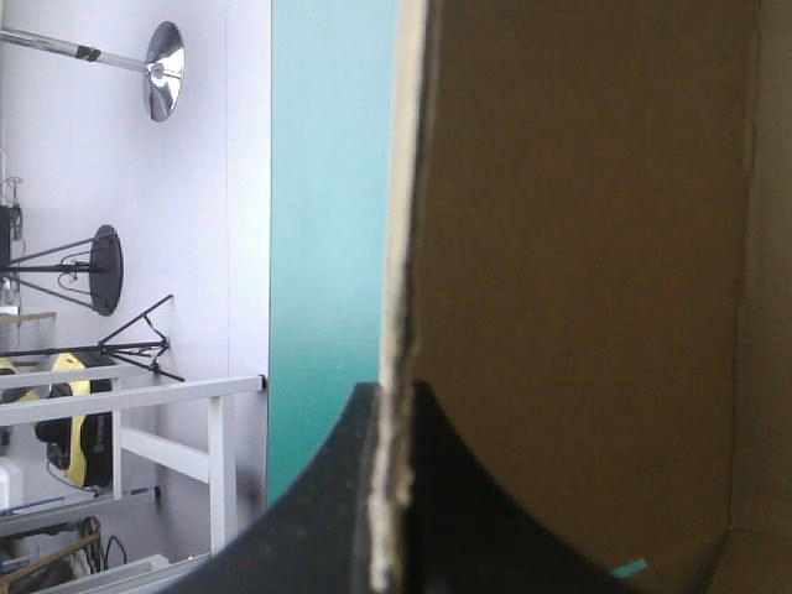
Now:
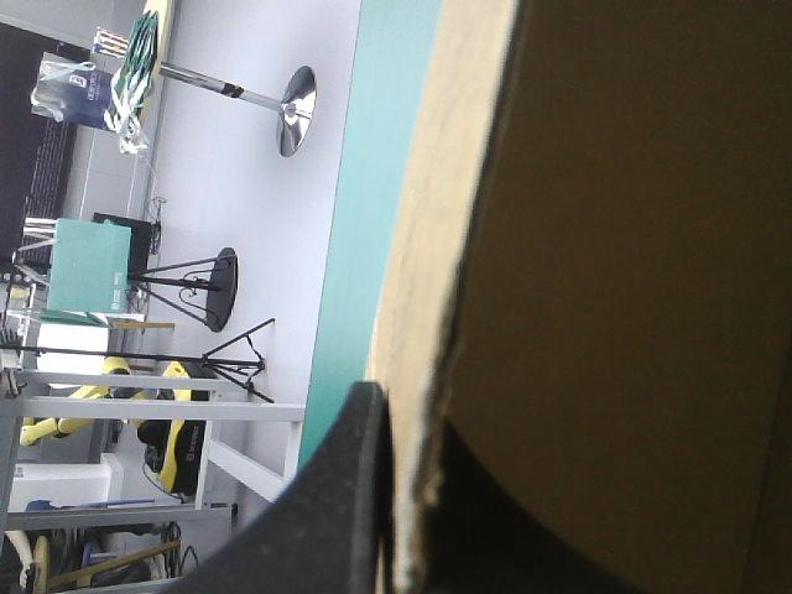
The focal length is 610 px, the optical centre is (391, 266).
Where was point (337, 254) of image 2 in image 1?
[281, 229]
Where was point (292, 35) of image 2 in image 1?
out of view
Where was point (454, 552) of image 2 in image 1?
on the gripper
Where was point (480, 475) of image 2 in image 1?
on the gripper
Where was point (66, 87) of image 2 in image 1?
out of view
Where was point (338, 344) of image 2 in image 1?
[297, 321]
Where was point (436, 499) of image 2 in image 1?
on the gripper
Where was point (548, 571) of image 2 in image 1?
on the gripper
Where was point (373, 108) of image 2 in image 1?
[301, 74]
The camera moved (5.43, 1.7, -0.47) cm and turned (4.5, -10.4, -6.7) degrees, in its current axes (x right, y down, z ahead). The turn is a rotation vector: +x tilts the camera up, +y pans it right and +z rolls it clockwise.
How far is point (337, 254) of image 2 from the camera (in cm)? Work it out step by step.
Same point in image 1: (281, 229)
Lens distortion: small
Corrected for the turn = (281, 229) rotated by (-4.5, 10.4, 6.7) degrees = (395, 271)
Shift in x = 395 - 337 = 58 px
Pixels from centre = 395 - 391 = 4 px
Depth = (focal length × move right - pixels from centre × move ahead) / shift = (610 × 5.43 - 4 × (-0.47)) / 58 = (3312.3 - (-1.88)) / 58 = 3314.18 / 58 = 57.1 cm
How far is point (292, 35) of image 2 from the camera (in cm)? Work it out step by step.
Same point in image 1: out of view, so can't triangulate
Depth by eye ≈ 302.3 cm
